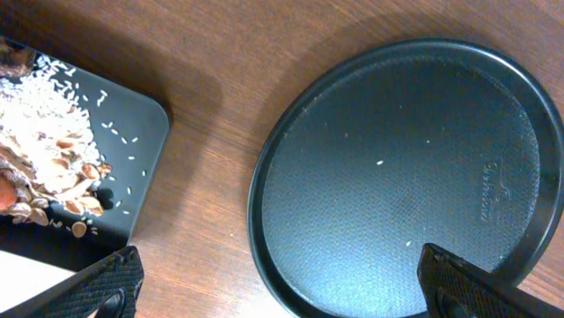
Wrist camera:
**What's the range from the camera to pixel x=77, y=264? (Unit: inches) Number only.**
10.9

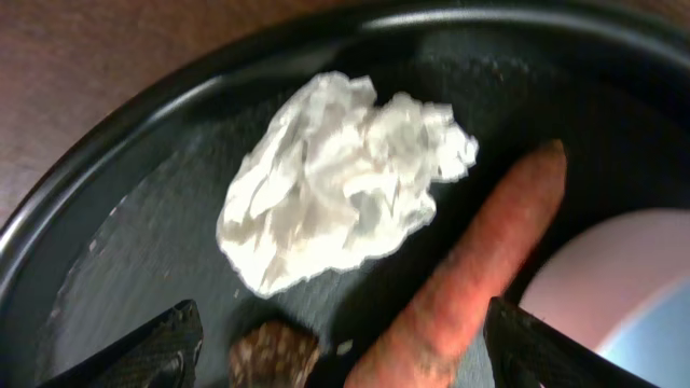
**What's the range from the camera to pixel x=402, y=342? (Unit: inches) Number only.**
5.0

